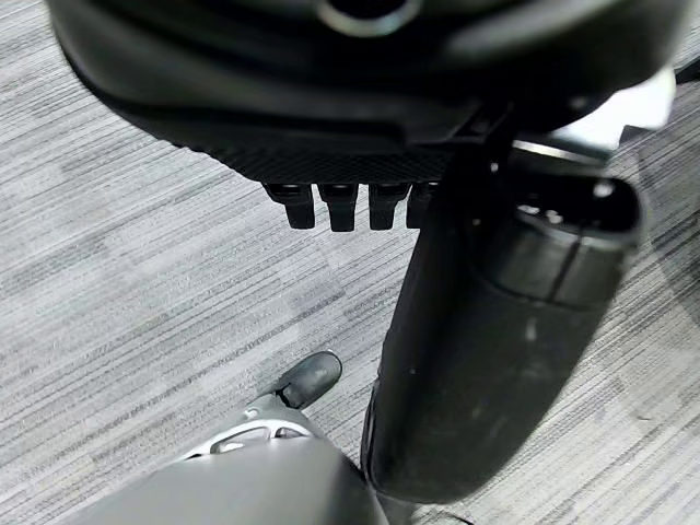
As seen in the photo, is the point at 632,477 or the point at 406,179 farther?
the point at 632,477

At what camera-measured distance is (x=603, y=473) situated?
627mm

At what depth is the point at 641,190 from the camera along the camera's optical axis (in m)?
0.71

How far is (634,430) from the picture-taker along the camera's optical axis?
25.42 inches

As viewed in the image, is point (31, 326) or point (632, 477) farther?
point (632, 477)

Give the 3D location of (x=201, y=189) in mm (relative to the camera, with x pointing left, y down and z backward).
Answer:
(295, -152, -598)

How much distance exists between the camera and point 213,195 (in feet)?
1.97

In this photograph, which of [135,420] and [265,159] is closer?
[265,159]

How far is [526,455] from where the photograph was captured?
61.2 centimetres

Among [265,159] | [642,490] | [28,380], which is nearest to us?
[265,159]

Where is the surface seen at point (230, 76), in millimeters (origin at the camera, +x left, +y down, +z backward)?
(19, -28, -47)

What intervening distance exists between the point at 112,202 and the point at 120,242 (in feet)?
0.23

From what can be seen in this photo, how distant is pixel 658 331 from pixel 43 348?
44.45 inches

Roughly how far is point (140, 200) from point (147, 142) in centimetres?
10.8

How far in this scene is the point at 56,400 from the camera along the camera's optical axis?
0.53 meters

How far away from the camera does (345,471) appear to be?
15.0 cm

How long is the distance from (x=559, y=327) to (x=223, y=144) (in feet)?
0.21

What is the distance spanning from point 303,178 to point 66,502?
731 millimetres

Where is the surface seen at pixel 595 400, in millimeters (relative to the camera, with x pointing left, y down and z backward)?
(-444, 245, -642)

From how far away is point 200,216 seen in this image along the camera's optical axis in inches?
23.32

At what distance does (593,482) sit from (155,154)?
3.303 feet

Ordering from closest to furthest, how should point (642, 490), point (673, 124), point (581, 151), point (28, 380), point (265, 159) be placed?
point (581, 151) < point (265, 159) < point (28, 380) < point (642, 490) < point (673, 124)

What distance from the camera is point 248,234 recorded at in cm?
60.0
